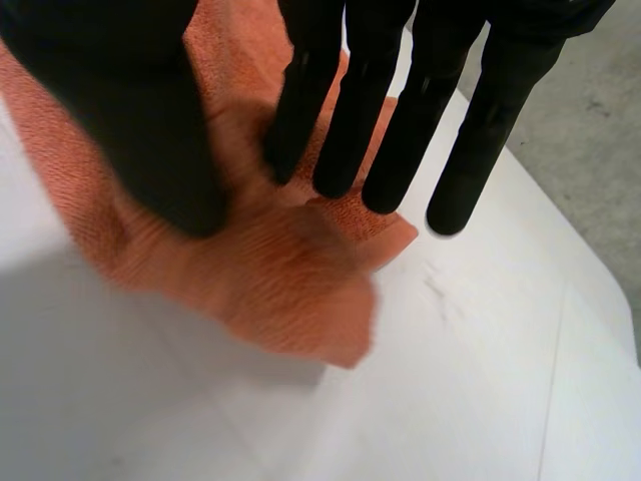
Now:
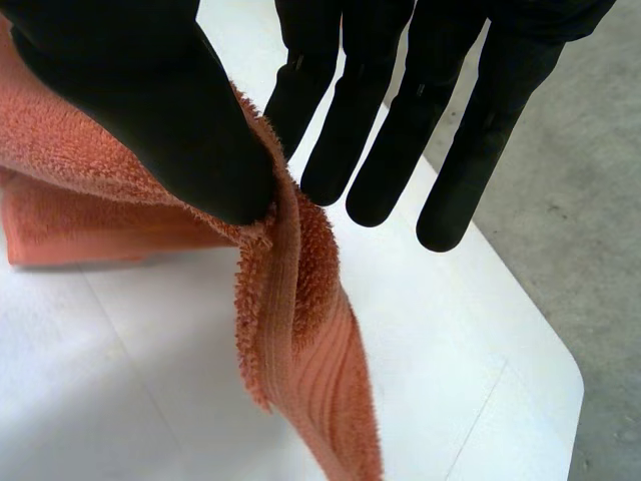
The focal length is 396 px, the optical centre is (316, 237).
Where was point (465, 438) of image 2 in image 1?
[551, 364]
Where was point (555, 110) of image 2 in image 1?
out of view
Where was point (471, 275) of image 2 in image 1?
[509, 187]
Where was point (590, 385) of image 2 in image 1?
[630, 304]
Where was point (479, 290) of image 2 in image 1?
[520, 203]
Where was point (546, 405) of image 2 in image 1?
[606, 324]
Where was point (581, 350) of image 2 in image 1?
[621, 267]
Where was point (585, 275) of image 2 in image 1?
[630, 180]
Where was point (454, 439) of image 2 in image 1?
[541, 366]
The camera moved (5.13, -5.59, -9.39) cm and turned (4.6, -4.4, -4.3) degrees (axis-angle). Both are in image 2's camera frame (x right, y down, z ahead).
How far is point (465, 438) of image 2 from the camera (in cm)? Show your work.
In image 1: (551, 364)
Lens distortion: small
With the camera's turn undone = (551, 364) rotated by (-4.6, 4.4, 4.3) degrees = (590, 428)
Disparity in x = 590 − 465 = 125 px
Pixels from centre = 590 − 316 = 274 px
Depth = (focal length × move right − pixels from centre × move ahead) / disparity = (396 × 5.13 − 274 × (-9.39)) / 125 = (2031.48 − (-2572.86)) / 125 = 4604.34 / 125 = 36.8 cm
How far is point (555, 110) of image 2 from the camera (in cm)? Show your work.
In image 1: out of view, so can't triangulate
Depth by eye ≈ 52.1 cm
